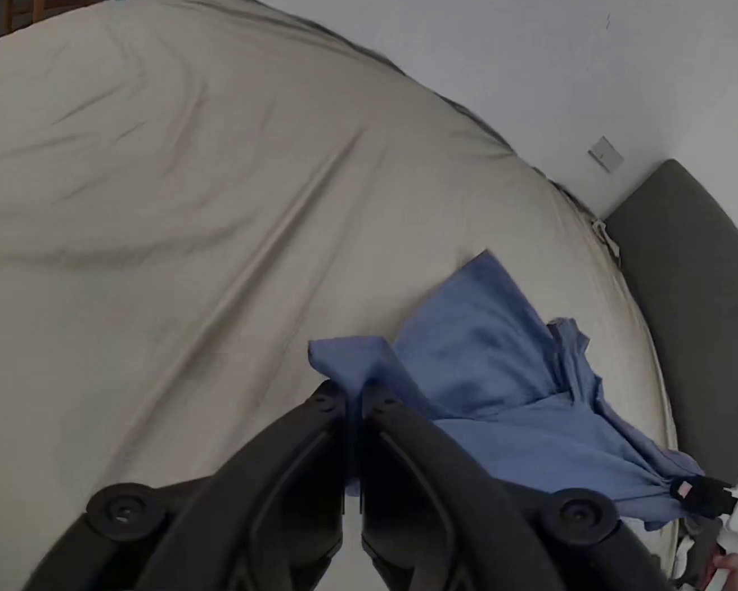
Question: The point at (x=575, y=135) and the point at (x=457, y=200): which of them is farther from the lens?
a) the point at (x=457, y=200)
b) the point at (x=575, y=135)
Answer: b)

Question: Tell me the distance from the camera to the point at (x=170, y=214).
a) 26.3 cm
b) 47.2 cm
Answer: a)

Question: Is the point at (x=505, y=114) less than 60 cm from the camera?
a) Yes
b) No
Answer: b)

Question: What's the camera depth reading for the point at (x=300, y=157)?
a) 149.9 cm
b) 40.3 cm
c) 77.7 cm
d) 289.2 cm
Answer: b)

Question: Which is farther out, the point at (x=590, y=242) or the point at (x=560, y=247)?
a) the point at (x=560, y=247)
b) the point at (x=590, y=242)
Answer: b)

